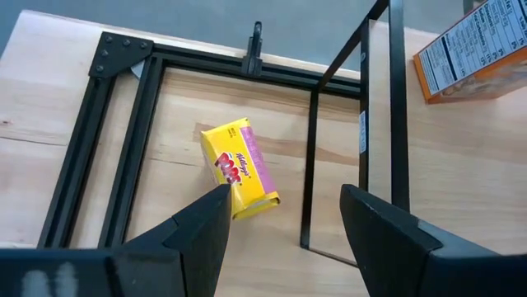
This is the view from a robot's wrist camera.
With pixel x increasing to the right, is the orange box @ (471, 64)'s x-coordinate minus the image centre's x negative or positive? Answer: positive
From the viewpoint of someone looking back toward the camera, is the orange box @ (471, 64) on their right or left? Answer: left
